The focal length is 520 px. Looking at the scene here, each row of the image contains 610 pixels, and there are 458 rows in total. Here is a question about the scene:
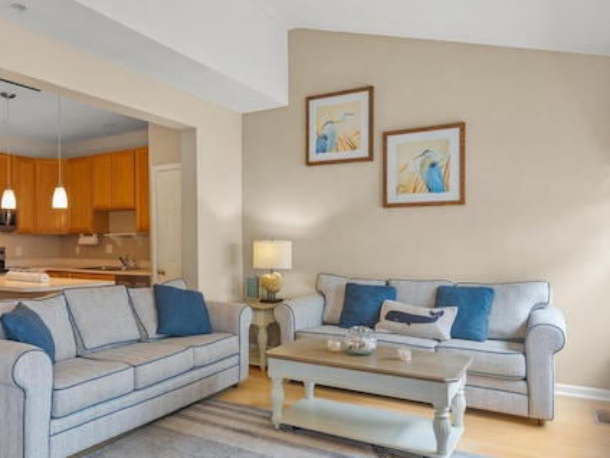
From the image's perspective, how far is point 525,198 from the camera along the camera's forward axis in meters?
4.34

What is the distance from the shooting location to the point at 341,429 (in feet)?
10.2

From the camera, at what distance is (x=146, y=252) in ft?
22.1

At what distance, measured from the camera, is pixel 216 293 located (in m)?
5.17

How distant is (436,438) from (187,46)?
2.92m

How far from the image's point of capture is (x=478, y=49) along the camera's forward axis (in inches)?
177

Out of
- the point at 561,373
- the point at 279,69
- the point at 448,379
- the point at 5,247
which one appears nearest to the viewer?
the point at 448,379

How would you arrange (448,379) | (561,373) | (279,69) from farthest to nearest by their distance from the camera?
(279,69) → (561,373) → (448,379)

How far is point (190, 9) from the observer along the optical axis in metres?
3.57

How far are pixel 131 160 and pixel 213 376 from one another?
137 inches

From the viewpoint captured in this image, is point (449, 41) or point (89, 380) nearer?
point (89, 380)

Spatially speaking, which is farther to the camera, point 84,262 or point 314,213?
point 84,262

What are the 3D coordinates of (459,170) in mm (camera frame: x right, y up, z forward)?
(1295, 495, 4559)

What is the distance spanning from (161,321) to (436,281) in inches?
89.7

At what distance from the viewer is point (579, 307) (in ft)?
13.7

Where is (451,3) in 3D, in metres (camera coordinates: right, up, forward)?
(0.98, 1.53, 3.64)

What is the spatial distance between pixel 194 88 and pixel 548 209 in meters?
3.03

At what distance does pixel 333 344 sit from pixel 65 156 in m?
5.85

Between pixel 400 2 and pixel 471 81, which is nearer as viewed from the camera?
pixel 400 2

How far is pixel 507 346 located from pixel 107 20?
3.43m

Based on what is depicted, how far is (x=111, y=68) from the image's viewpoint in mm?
3963

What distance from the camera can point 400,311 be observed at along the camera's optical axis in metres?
4.14

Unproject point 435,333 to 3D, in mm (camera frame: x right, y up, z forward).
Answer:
(949, -773, 3957)
